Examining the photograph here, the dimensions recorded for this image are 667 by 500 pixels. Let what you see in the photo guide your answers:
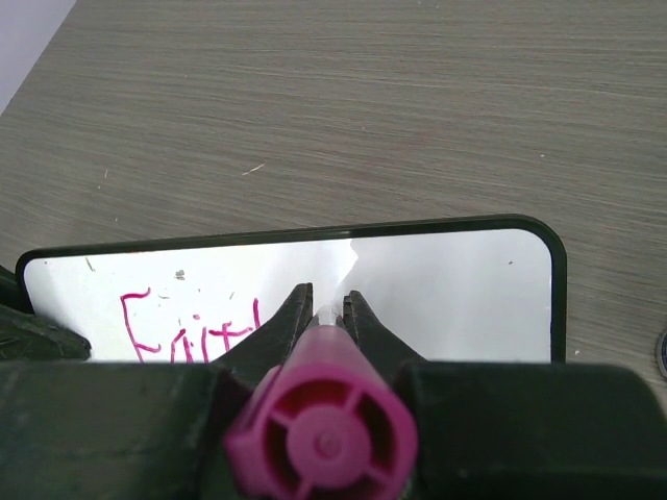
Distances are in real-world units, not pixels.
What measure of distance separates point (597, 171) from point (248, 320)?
276 mm

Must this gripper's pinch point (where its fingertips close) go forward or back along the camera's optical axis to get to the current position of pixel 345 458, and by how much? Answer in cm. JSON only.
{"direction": "back", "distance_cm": 10.3}

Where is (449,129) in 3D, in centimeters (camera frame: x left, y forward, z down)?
(-9.9, 35.1, -10.4)

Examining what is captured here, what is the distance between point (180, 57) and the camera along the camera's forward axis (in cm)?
48.9

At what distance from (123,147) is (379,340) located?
467 millimetres

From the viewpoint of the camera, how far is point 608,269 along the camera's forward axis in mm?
279

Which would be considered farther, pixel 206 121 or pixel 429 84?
pixel 206 121

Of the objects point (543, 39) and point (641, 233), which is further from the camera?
point (543, 39)

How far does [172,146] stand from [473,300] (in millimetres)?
380

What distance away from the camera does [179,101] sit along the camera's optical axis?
1.518ft

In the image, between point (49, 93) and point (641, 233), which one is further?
point (49, 93)

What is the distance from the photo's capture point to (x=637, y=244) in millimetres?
279

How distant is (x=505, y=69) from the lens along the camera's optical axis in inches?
14.02

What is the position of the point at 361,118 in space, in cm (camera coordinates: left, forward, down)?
(-2.5, 38.3, -12.4)

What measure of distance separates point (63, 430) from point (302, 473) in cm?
2.6

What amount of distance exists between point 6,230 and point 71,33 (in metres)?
0.306

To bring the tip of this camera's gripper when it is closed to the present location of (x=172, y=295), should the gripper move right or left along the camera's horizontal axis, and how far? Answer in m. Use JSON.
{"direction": "left", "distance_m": 0.084}

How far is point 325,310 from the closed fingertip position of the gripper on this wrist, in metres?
0.044

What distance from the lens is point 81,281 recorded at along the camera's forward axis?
232 mm

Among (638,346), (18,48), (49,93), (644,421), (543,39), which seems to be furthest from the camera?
(18,48)

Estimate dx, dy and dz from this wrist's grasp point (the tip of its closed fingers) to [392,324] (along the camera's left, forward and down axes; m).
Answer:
(-0.029, 0.041, 0.017)

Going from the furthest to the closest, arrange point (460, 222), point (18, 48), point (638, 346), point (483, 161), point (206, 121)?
point (18, 48) > point (206, 121) > point (483, 161) > point (638, 346) > point (460, 222)

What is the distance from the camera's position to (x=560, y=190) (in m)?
0.307

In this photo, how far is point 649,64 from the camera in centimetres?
32.1

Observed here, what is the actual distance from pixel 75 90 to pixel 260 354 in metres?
0.595

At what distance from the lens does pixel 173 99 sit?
467 millimetres

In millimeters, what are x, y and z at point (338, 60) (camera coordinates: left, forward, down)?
(-3, 415, -193)
